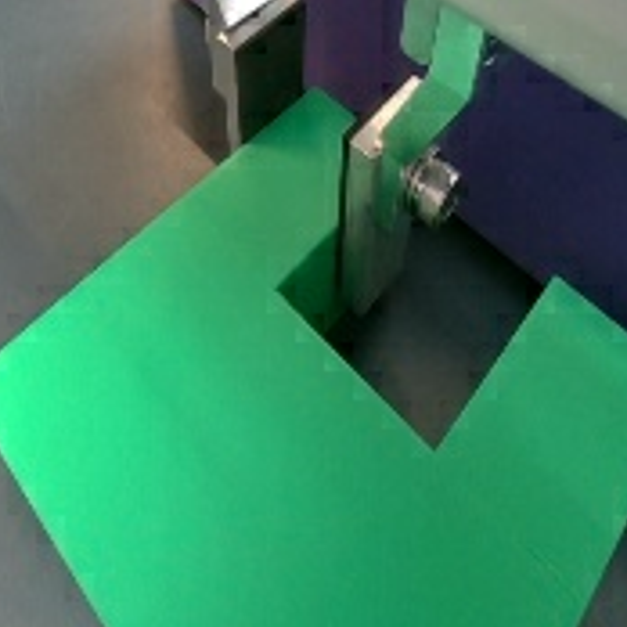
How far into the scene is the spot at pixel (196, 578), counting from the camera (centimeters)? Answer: 8.9 centimeters
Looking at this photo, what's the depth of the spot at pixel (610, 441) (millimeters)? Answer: 104 millimeters
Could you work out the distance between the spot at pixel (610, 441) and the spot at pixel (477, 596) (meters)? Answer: 0.035 meters
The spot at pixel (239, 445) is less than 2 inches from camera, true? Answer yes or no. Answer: No
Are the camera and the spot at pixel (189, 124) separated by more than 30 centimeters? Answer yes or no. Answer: No
